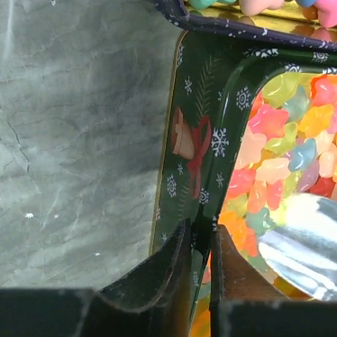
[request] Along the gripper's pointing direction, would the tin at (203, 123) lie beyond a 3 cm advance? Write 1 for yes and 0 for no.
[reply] 0
